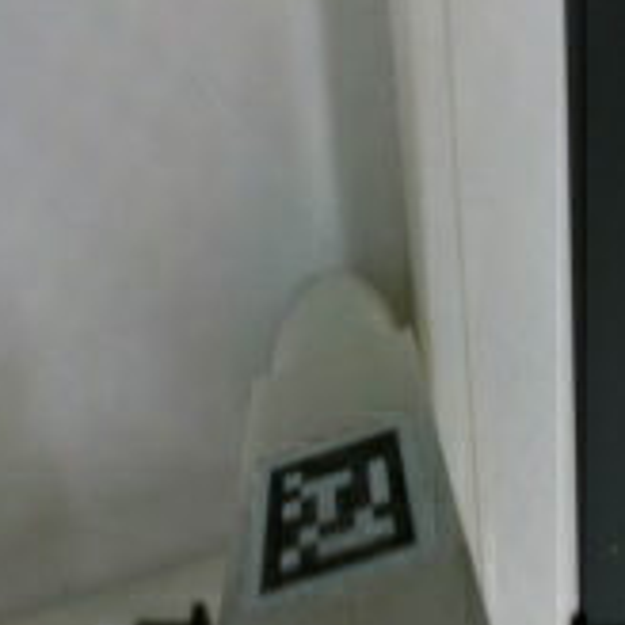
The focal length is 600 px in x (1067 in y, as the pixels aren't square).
**From where this photo was taken, how far away is the spot at pixel (299, 291) in cm? No need to be exact. Spell it out.**
Fourteen centimetres.

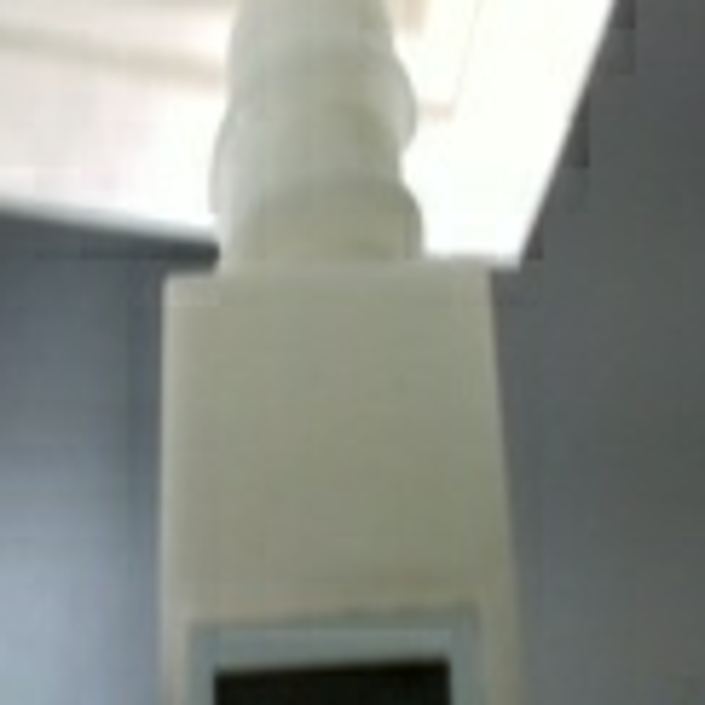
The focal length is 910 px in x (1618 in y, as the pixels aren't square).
**From where this photo was taken, how far away is the spot at pixel (153, 141) in cm? No need to be exact. Spell it out.**
Fifteen centimetres.

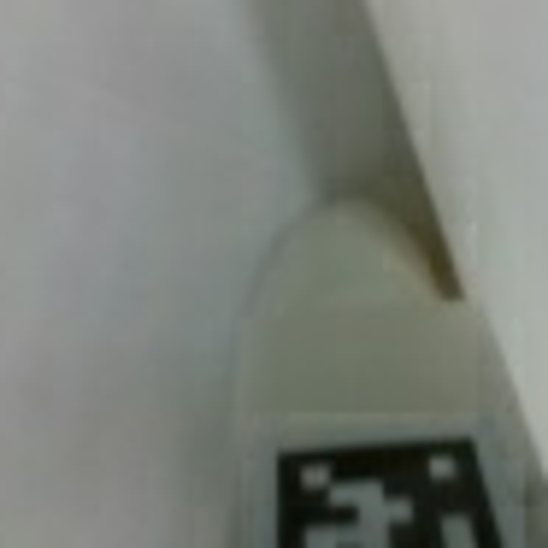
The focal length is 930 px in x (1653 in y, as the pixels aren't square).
**From where this photo was taken, how far away is the spot at pixel (285, 179) in cm? No need to be exact. Spell it out.**
Fourteen centimetres.

